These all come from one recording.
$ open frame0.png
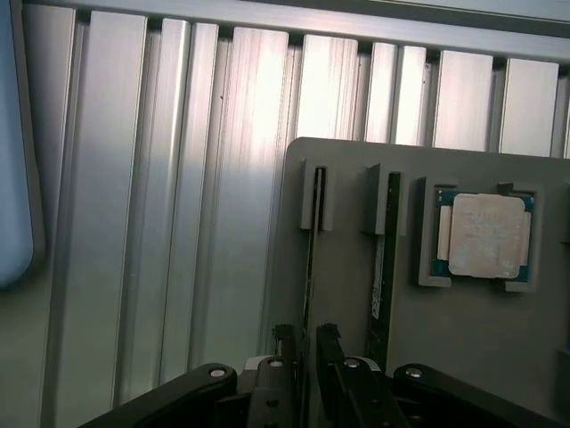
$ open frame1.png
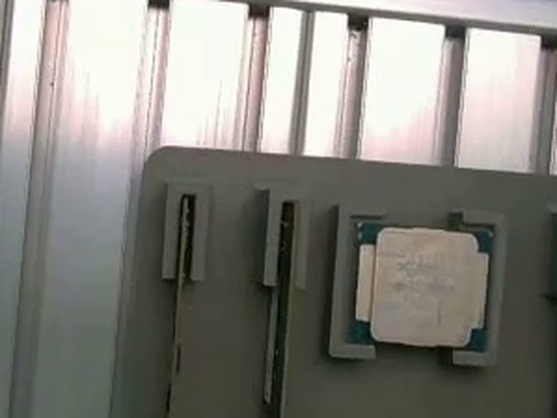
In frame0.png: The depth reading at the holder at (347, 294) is 19.2 centimeters.
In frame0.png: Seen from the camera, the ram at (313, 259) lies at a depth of 16.7 centimeters.
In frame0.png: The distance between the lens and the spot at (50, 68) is 19.2 centimeters.
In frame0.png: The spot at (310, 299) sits 16.6 centimeters from the camera.
